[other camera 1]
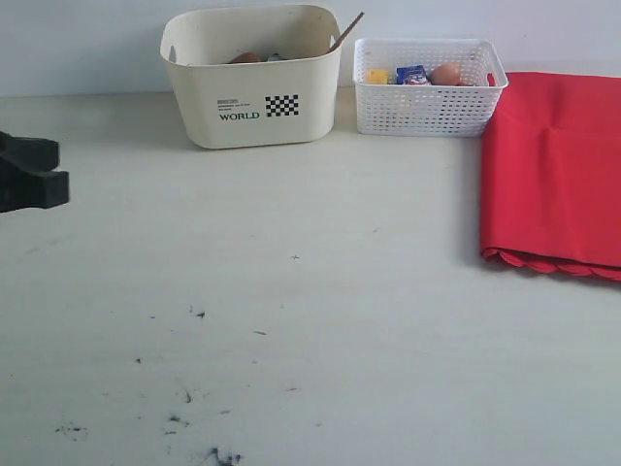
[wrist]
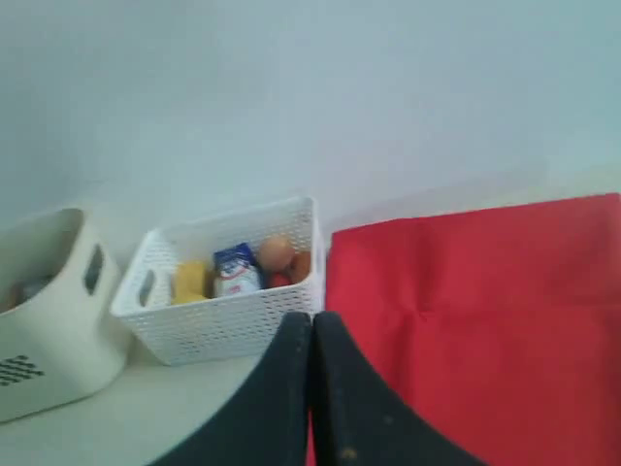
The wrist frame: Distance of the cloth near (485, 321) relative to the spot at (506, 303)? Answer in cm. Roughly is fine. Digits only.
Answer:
3
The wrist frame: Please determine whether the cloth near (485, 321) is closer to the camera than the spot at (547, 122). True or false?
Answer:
true
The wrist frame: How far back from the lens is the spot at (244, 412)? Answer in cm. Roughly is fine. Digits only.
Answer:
7
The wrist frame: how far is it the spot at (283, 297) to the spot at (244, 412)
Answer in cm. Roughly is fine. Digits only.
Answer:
37
